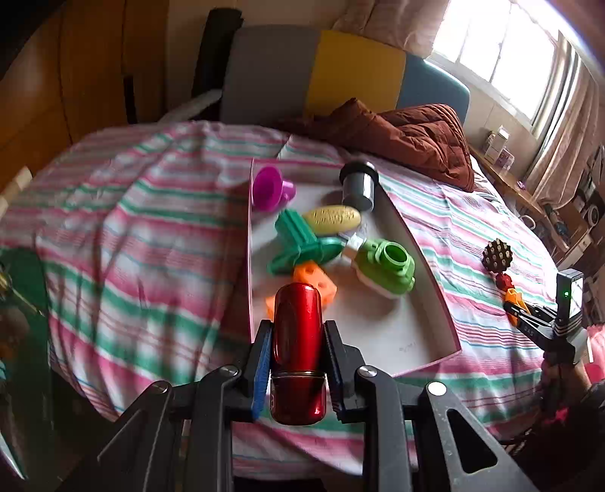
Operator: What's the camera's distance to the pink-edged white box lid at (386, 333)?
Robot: I'd estimate 202 mm.
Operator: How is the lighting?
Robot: Bright window light, with darker corners
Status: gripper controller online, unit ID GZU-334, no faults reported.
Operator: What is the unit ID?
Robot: The unit ID is GZU-334.
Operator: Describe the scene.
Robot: A gripper holds a shiny red cylindrical object above a bed with striped sheets. A white tray with colourful items, including a purple cup and green toys, lies on the bed. Behind it are a brown puffy blanket or jacket, a multicoloured headboard and a bright window, and another gripper device is at the right.
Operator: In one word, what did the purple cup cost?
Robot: Unknown
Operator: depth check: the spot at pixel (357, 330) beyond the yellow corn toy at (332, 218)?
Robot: no
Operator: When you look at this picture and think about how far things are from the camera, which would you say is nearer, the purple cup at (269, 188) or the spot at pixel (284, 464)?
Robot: The spot at pixel (284, 464) is the nearer one.
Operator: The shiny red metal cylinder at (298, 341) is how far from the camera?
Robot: Its depth is about 97 mm.
